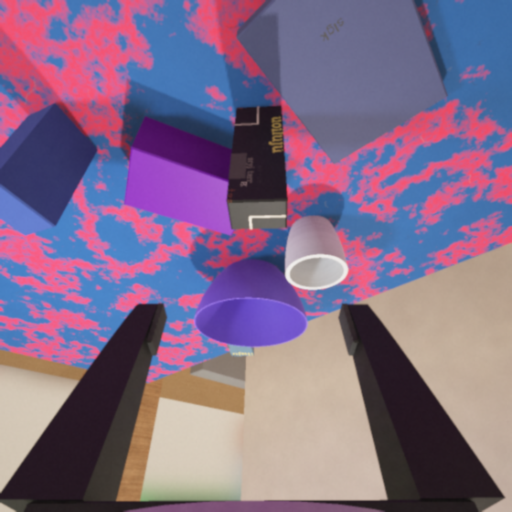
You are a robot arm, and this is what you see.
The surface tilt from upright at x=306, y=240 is 4°.
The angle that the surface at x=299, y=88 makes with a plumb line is 90°.
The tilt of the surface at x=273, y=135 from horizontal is 90°.
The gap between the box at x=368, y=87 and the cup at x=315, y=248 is 5 centimetres.
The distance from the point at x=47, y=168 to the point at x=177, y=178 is 7 centimetres.
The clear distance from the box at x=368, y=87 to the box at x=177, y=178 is 4 centimetres.
